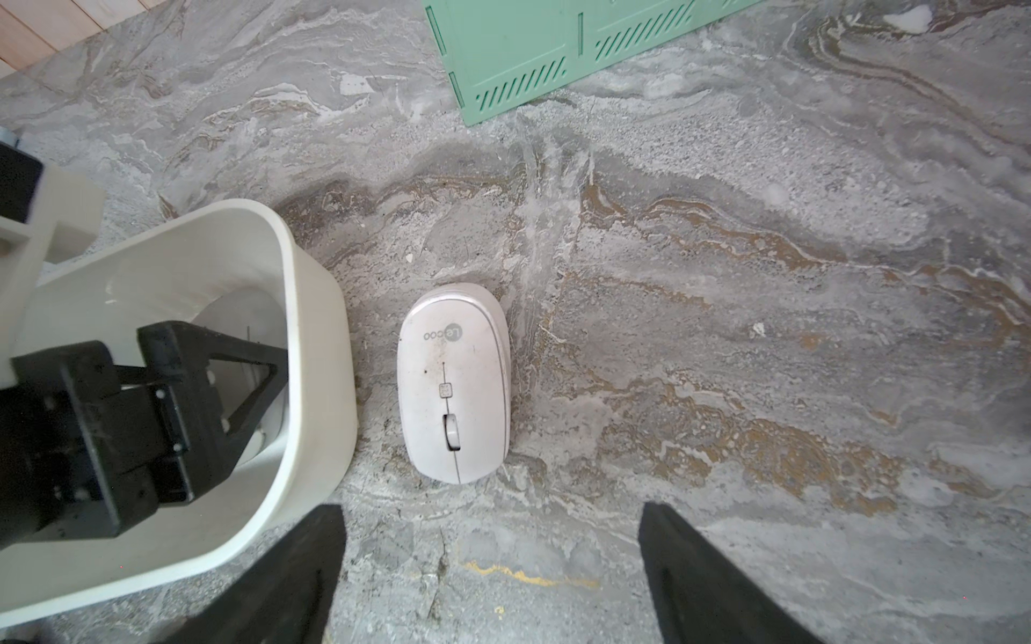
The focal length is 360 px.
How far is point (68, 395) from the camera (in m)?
0.13
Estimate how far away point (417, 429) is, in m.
0.18
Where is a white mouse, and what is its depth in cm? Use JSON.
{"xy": [452, 343], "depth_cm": 18.3}
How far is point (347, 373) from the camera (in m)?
0.21
